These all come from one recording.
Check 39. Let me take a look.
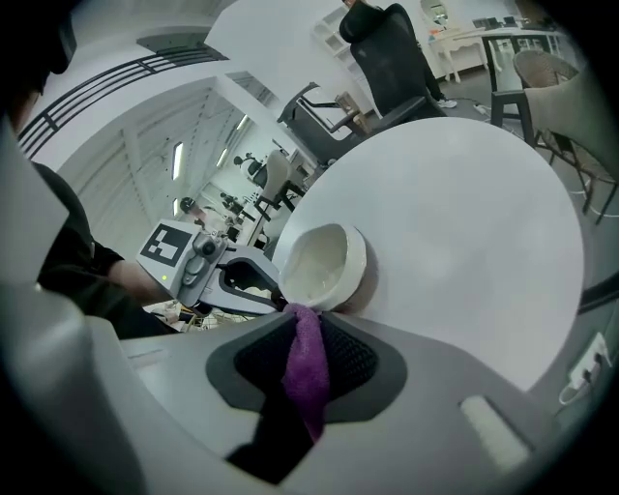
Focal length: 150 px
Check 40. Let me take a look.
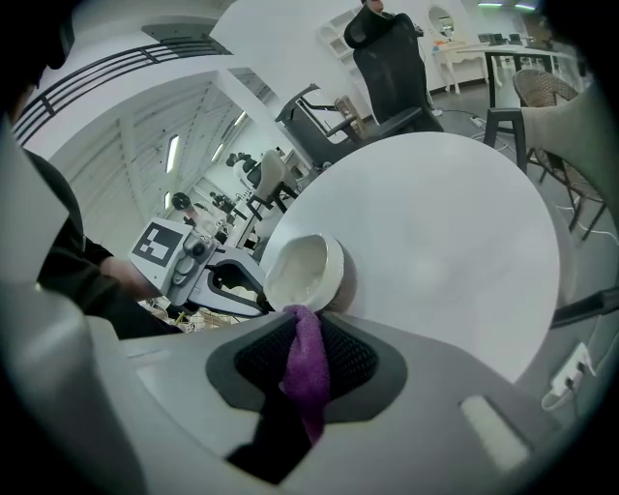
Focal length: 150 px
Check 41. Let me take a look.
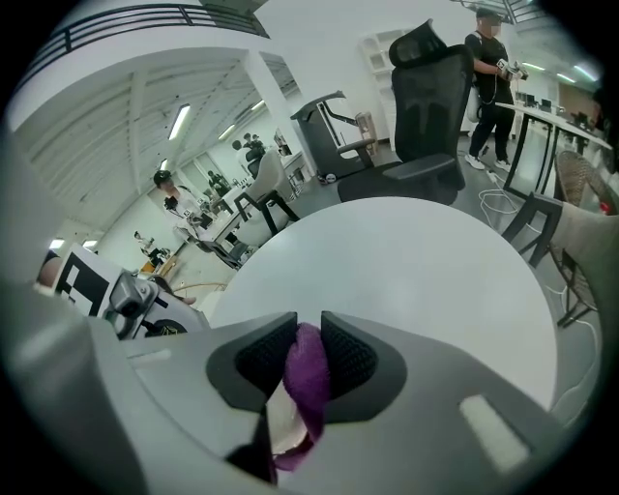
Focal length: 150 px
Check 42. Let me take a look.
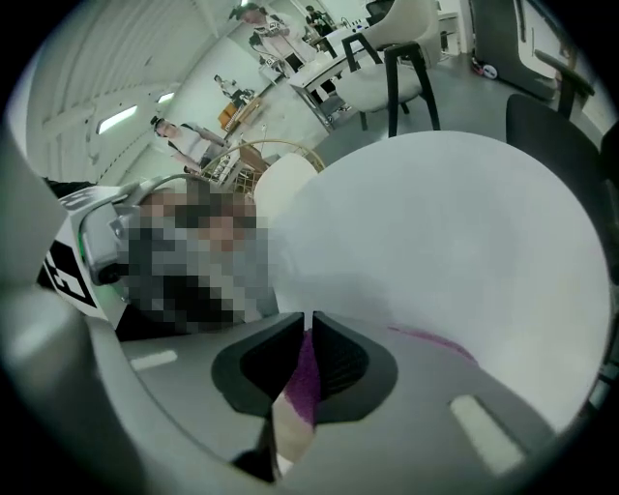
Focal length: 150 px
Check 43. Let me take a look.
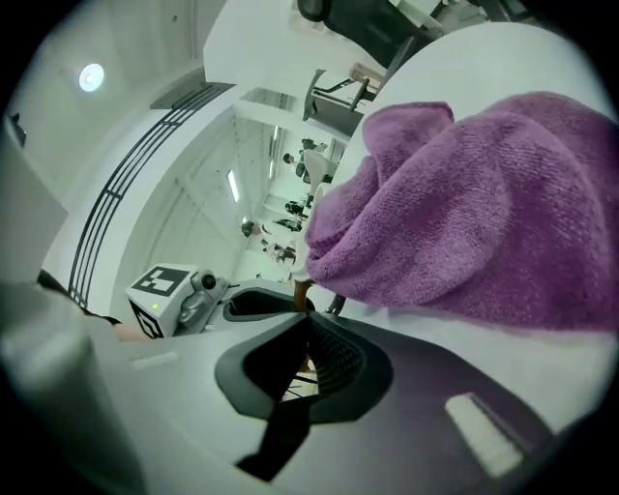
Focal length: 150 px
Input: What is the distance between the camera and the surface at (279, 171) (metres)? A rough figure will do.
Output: about 5.19 m
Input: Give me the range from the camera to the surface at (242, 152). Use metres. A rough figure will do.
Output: about 3.53 m
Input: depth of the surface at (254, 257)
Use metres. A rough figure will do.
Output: about 5.34 m
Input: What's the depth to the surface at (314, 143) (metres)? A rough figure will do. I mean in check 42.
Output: about 1.52 m
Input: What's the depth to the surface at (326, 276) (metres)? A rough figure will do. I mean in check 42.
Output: about 0.16 m
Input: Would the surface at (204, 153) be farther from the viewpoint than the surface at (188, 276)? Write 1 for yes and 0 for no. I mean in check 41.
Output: 1
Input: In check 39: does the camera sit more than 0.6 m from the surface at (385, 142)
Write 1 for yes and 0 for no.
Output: 0
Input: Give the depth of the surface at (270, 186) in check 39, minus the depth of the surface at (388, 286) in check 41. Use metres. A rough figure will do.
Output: 1.03 m
